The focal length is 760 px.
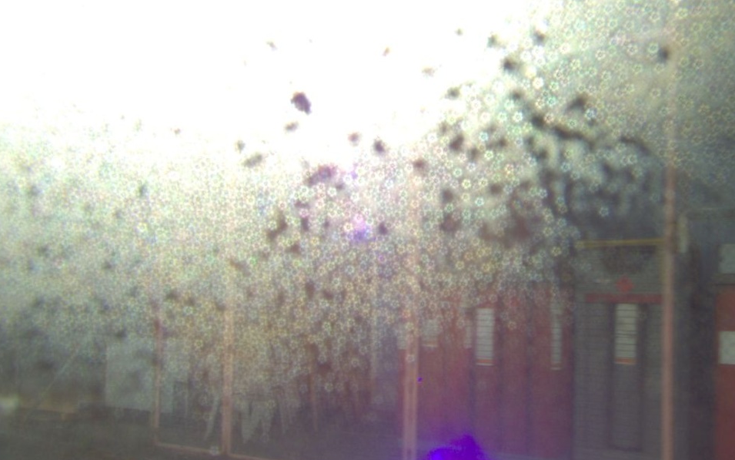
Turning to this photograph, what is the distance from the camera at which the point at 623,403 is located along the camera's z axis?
17.6 feet

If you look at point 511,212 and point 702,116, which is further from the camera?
point 702,116

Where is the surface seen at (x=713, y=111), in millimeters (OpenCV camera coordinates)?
(5797, -1901, 12680)

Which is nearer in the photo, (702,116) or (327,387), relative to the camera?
(327,387)

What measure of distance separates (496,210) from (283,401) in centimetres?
312

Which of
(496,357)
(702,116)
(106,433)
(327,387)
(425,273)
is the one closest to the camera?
(496,357)

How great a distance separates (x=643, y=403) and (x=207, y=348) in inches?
197

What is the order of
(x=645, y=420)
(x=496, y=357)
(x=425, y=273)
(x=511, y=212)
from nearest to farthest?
(x=645, y=420), (x=496, y=357), (x=425, y=273), (x=511, y=212)

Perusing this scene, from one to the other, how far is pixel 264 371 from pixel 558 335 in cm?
383

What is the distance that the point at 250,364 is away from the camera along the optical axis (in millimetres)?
8309

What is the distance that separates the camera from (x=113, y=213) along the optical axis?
2532 centimetres

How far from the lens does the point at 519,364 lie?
5.61 meters

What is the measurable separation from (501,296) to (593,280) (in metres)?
0.71

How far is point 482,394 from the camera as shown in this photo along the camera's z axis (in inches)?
227

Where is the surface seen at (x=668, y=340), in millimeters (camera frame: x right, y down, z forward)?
(1966, 690, 4843)

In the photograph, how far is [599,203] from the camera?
700 cm

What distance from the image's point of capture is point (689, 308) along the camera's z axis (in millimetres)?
4813

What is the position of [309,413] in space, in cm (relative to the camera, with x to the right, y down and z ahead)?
(-75, 233, 985)

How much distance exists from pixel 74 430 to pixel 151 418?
4.75ft

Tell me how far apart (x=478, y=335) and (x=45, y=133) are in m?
14.3

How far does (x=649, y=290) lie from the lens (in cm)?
532

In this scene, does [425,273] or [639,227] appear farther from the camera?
[639,227]

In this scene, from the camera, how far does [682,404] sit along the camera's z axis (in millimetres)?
5218
